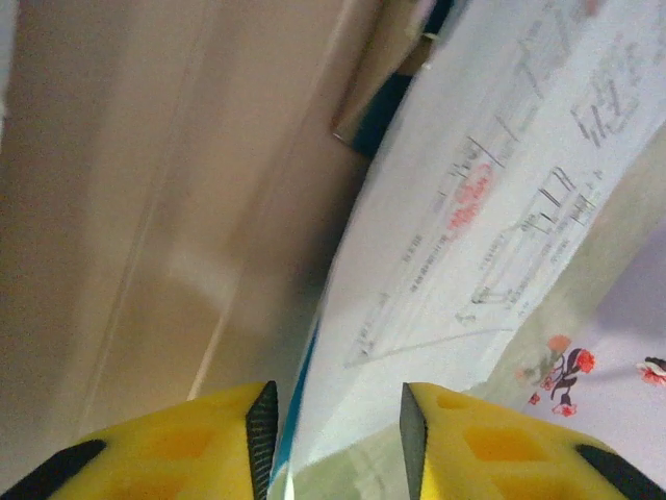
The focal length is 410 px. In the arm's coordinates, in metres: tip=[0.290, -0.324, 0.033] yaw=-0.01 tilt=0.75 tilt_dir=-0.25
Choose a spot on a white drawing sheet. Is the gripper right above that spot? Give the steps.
White drawing sheet: at (528, 115)
Where the gripper would land: (308, 349)
Offset right in the image: about 0.086 m
Offset up in the image: about 0.038 m
Image right, in the arm's axes = (cos(yaw), sin(yaw)) = (cos(-0.01), sin(-0.01)) = (1.000, -0.010)
Image up, in the arm's axes = (-sin(yaw), cos(yaw)) = (0.010, 1.000)
Move = offset right * image right + offset up * image up = 0.086 * (1.000, -0.010) + 0.038 * (0.010, 1.000) = (0.086, 0.037) m
Goal = tip + move = (0.290, -0.324) + (0.086, 0.037) = (0.376, -0.287) m
Distance to move = sqrt(0.086^2 + 0.037^2) = 0.094 m
Lined up (within 0.02 m)? 0.094 >= 0.02, so no
